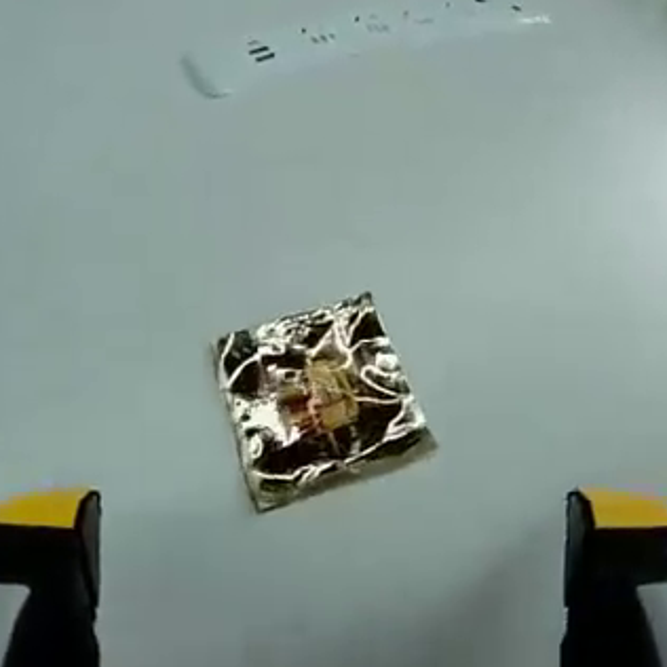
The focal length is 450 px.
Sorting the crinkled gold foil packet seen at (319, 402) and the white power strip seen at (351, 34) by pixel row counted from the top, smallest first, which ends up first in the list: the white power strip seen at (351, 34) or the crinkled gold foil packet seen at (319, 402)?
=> The white power strip
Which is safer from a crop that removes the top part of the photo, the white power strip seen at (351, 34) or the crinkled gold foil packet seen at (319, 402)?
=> The crinkled gold foil packet
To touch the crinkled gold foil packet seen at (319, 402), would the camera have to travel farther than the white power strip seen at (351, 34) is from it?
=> No
